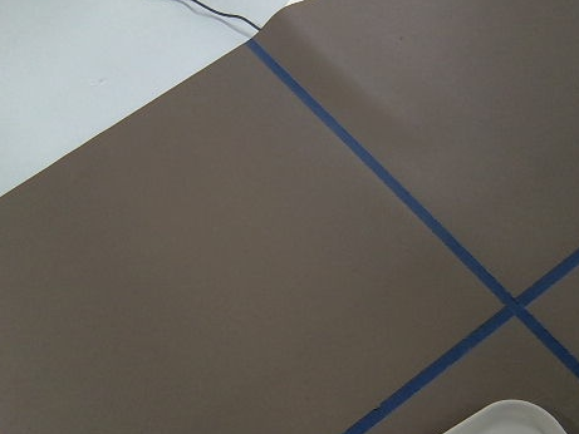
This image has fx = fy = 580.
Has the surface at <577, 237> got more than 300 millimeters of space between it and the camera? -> yes
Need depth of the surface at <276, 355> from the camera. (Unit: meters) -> 0.466 meters
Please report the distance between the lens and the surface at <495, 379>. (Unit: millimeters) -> 424 millimeters
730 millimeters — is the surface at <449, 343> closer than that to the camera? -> yes
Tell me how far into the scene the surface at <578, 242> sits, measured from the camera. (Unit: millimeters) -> 465 millimeters
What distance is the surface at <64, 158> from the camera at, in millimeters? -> 615 millimeters
